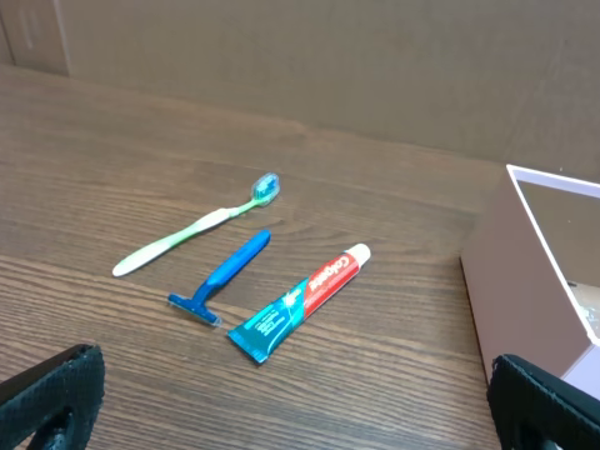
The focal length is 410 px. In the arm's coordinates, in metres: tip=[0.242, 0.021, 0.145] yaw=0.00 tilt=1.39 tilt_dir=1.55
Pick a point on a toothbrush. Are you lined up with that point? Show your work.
Toothbrush: at (266, 185)
Going straight down, the gripper lands: below the picture
Gap right in the picture ≈ -0.010 m
Gap up in the picture ≈ 0.302 m
Picture right, in the arm's axes = (cos(yaw), sin(yaw)) = (cos(0.00), sin(0.00)) = (1.000, 0.000)
Picture up, in the arm's axes = (-sin(yaw), cos(yaw)) = (0.000, 1.000)
Move = gap right × picture right + gap up × picture up = -0.010 × (1.000, 0.000) + 0.302 × (0.000, 1.000) = (-0.010, 0.302) m
Goal = tip + move = (0.242, 0.021) + (-0.010, 0.302) = (0.232, 0.323) m
Length of the move = √((-0.010)² + 0.302²) = 0.302 m
Lined up (within 0.02 m)? 0.302 ≥ 0.02, so no
